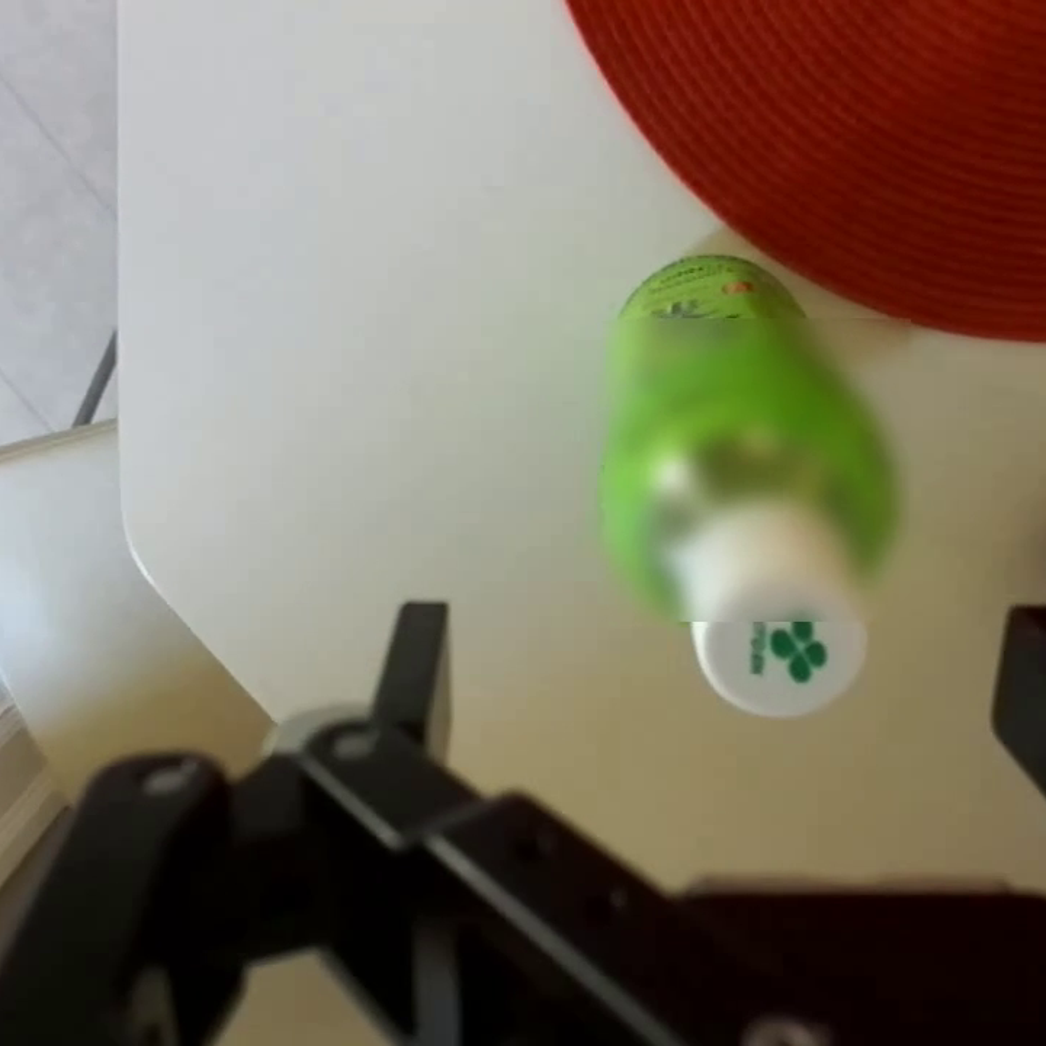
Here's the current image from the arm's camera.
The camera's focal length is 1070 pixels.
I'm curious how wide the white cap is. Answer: Close to 2.7 centimetres.
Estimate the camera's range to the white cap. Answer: The depth is 17.7 centimetres.
